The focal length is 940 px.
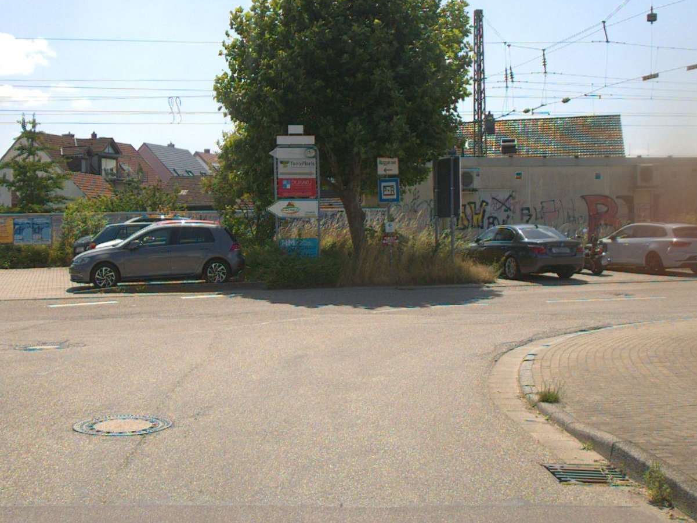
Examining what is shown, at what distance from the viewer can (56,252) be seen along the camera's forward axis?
30745mm

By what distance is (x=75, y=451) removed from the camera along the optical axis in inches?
251

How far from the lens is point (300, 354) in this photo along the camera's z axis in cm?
1188

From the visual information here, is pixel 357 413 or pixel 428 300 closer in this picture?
pixel 357 413

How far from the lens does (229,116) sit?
24.8m

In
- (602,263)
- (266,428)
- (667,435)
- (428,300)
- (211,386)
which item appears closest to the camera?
(667,435)

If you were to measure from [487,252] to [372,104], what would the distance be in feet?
17.8

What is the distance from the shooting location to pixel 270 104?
23.6 m

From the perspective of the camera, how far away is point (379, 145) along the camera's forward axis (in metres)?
23.8

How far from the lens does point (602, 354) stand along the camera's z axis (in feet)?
38.4

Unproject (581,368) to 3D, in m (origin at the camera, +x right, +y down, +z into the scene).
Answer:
(2.53, 1.11, 10.49)

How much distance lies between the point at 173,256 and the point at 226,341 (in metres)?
9.17

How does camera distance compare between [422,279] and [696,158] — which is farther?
[696,158]

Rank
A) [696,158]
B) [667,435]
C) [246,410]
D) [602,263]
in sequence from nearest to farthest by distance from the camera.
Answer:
[667,435] → [246,410] → [602,263] → [696,158]

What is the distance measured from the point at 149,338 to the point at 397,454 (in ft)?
25.7

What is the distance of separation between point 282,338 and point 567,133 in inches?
2545

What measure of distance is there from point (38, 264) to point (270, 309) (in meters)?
14.8

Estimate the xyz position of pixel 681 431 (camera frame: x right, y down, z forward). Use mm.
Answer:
(2351, 1148, 6878)

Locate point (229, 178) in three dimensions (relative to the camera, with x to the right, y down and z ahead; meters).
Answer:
(-3.89, -2.60, 30.52)

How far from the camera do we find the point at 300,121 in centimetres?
2453

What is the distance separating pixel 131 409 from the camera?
8.06 m

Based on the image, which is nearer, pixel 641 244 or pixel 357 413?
pixel 357 413

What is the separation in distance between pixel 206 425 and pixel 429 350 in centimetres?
540
